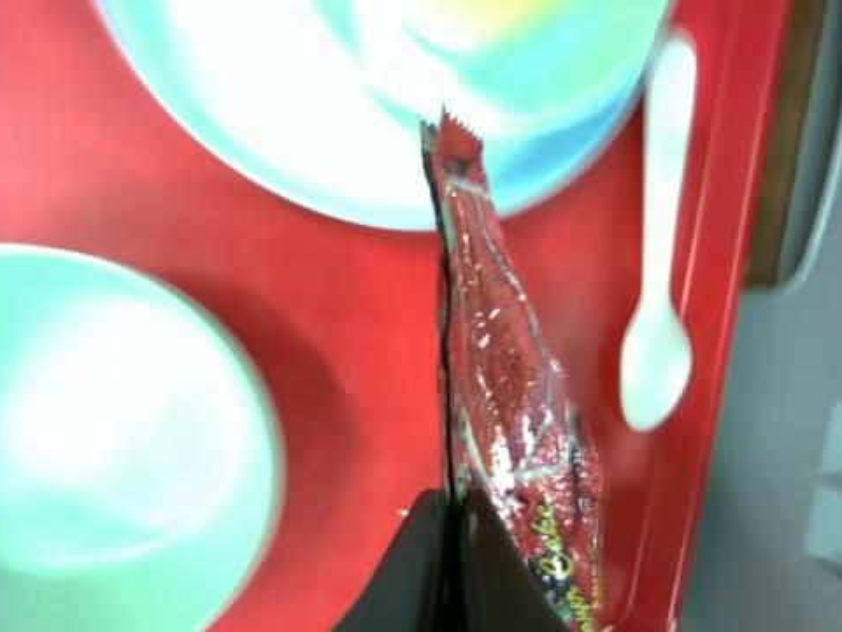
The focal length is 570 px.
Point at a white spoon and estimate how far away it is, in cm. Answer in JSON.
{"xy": [655, 344], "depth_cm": 22.9}
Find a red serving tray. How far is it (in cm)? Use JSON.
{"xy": [46, 158], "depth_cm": 17.4}
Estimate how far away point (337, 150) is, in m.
0.192
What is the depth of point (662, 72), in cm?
21.8
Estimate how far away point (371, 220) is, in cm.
19.5
